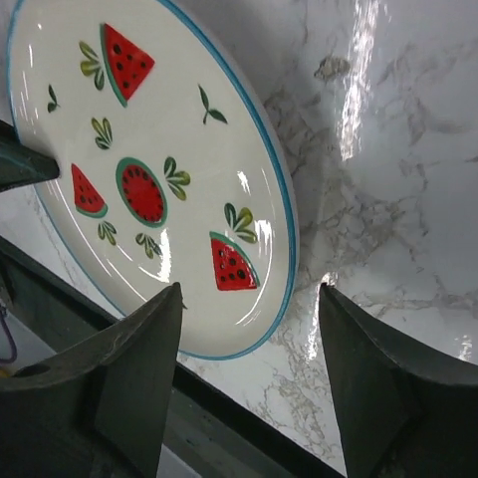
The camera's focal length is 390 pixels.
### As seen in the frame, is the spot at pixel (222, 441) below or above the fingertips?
Below.

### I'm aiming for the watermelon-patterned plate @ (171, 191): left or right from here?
Left.

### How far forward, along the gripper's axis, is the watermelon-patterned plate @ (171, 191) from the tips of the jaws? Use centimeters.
Around 6.8 cm.

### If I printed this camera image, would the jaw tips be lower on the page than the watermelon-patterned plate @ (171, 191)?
Yes.

